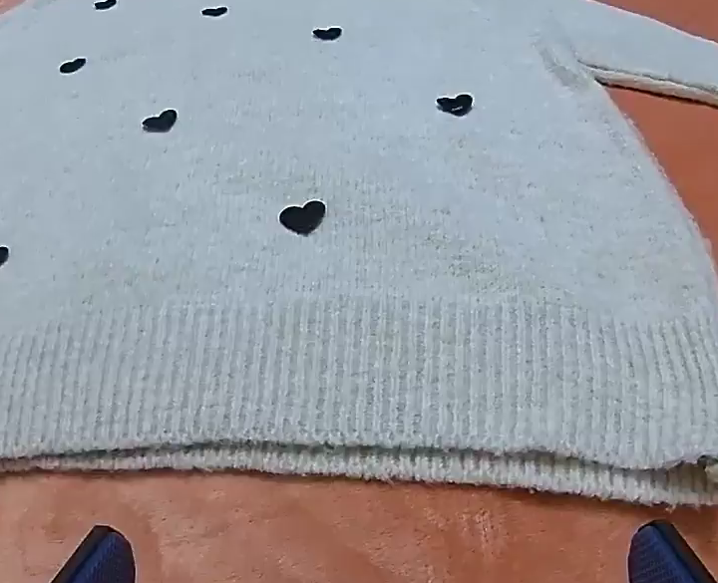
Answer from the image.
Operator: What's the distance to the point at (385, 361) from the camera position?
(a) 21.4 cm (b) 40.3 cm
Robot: (a)
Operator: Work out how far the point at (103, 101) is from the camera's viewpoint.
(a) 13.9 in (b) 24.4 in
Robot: (a)
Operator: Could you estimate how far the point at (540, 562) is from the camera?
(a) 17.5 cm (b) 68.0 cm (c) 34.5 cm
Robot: (a)
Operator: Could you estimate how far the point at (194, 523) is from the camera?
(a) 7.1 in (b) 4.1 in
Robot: (a)
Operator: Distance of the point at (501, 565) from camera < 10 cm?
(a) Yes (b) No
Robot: (b)
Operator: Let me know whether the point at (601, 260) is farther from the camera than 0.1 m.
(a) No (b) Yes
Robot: (b)
